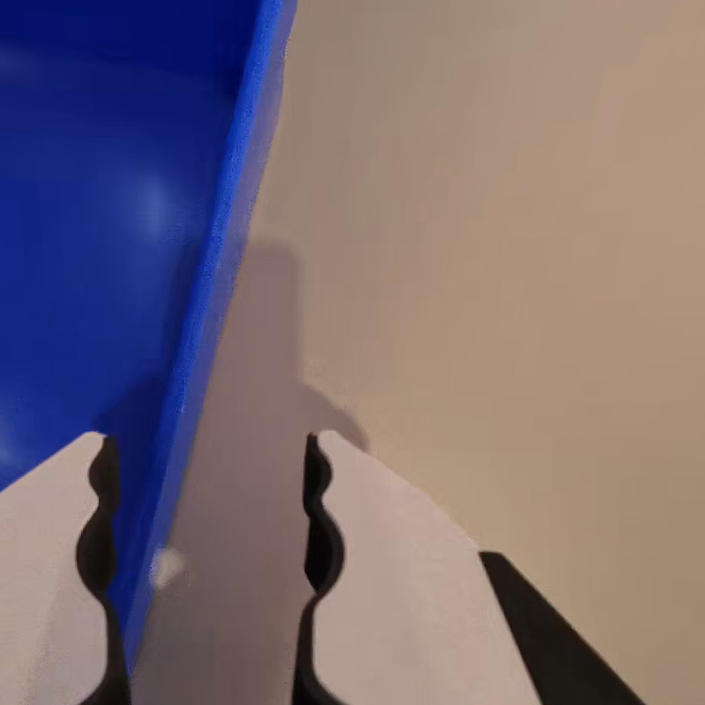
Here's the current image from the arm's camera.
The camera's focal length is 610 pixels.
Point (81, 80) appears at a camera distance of 25 cm.
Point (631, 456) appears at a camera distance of 24 cm.
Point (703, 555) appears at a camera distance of 24 cm.
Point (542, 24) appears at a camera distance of 26 cm.
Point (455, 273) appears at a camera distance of 25 cm.
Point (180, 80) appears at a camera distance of 25 cm.
